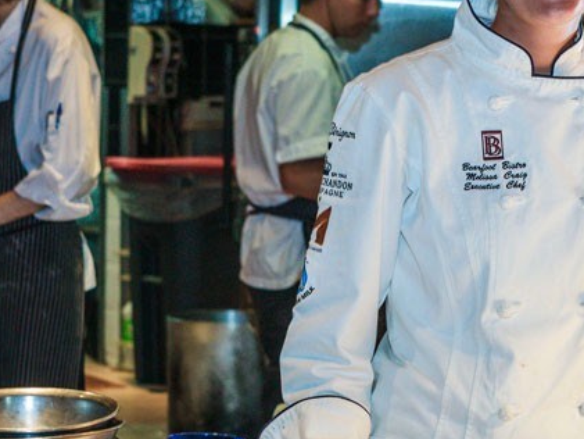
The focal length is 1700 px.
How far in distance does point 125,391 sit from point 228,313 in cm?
232

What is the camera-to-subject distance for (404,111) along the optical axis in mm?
2337

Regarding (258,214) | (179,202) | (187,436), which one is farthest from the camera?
(179,202)

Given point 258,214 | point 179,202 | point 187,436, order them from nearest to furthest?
point 187,436
point 258,214
point 179,202

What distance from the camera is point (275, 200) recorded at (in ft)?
16.4

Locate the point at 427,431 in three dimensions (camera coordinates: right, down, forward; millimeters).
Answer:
(186, 290, 2328)

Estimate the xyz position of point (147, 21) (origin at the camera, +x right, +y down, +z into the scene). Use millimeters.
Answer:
(-724, -994, 8577)

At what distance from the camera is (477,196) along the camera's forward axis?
2.31 meters

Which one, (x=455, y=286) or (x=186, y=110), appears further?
(x=186, y=110)

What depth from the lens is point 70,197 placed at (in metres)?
4.80

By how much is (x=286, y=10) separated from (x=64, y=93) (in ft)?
5.58

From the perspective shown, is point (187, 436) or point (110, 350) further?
point (110, 350)

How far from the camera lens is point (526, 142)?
2.33m

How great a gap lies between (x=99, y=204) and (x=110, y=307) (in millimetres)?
544

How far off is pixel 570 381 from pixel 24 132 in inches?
113

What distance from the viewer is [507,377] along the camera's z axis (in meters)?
2.29

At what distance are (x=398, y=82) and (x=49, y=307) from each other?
265 cm

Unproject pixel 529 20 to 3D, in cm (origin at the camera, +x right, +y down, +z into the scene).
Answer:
(33, -28, 234)

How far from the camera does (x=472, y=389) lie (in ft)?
7.56

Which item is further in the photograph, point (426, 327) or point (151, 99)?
point (151, 99)

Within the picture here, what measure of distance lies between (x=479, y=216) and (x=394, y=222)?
0.12 m

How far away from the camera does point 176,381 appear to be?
18.9 ft

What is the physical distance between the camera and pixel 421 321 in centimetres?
234
